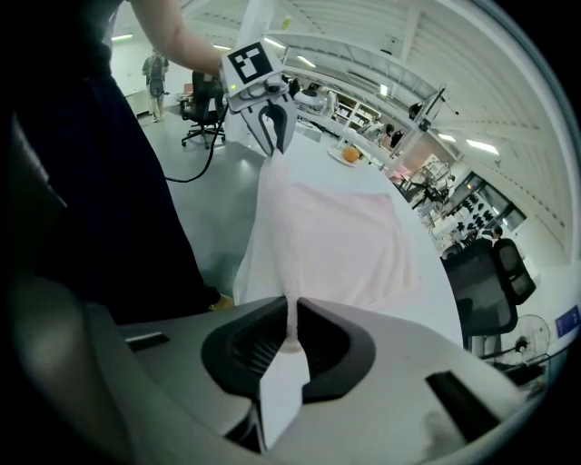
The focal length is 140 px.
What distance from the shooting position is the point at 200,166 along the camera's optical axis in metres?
1.310

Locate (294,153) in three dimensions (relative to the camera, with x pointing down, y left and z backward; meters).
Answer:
(-0.273, -0.013, -0.463)

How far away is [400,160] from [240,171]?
1.697 m

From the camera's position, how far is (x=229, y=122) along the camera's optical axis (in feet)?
5.202

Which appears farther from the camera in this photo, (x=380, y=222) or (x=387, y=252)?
(x=380, y=222)

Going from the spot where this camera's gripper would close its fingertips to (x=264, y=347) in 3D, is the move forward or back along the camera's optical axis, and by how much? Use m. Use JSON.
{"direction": "back", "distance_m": 0.040}

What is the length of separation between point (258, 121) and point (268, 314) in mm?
277

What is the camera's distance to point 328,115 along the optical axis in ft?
4.602

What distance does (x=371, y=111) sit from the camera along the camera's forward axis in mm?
3883

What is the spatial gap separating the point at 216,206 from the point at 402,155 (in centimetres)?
176.7

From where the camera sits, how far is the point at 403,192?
2463 millimetres

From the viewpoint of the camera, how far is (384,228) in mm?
340

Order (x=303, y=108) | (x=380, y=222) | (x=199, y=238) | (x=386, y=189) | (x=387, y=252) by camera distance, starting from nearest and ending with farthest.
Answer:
(x=387, y=252), (x=380, y=222), (x=386, y=189), (x=199, y=238), (x=303, y=108)

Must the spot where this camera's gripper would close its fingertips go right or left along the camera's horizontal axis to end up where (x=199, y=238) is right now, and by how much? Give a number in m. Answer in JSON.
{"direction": "left", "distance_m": 0.715}

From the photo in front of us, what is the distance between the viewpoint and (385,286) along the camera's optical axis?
0.739 ft

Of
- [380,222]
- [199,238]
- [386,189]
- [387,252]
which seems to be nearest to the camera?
[387,252]

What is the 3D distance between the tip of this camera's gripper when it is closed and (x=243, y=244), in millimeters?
1014

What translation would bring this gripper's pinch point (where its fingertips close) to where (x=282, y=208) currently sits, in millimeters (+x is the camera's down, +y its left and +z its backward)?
(-77, 3, -61)

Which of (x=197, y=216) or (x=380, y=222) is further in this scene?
(x=197, y=216)

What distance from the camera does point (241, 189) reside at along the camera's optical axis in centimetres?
135.2

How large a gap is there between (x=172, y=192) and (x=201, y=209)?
41.5 cm

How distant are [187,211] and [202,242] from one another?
37.0cm

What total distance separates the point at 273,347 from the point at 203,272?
995mm

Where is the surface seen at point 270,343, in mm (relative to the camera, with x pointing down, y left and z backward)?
(75, 14, -72)

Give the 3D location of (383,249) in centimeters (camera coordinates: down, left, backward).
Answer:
(5.2, -21.9, -28.6)

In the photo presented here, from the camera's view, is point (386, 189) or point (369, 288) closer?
point (369, 288)

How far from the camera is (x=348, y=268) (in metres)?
0.227
